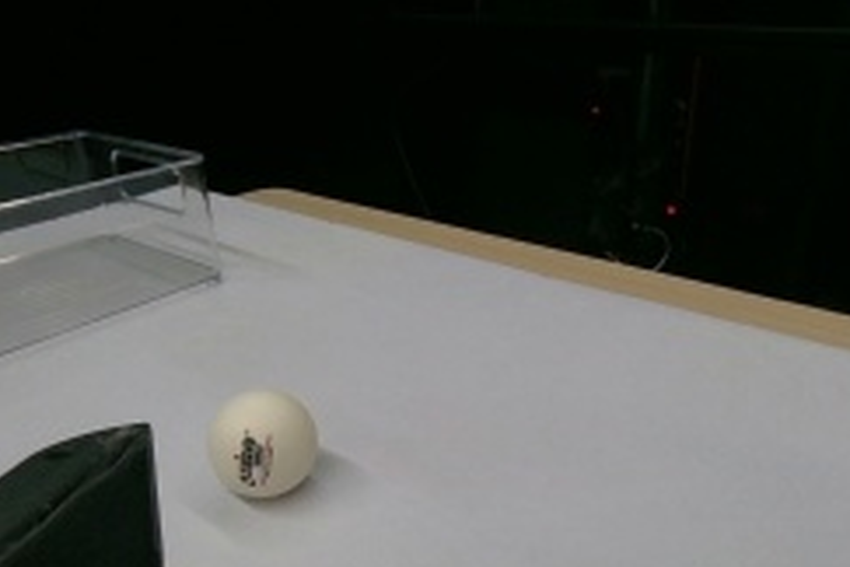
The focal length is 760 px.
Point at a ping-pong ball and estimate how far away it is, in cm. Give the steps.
Location: (260, 435)
Opposite edges: (211, 442), (316, 442)
Size in the image = 316 − 211 = 105 px
True size ≈ 3.7 cm
Depth = focal length × true size / size in the image = 760 × 3.7 / 105 = 26.8 cm
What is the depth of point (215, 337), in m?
0.42
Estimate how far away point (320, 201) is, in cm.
68.3
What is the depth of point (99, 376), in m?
0.38
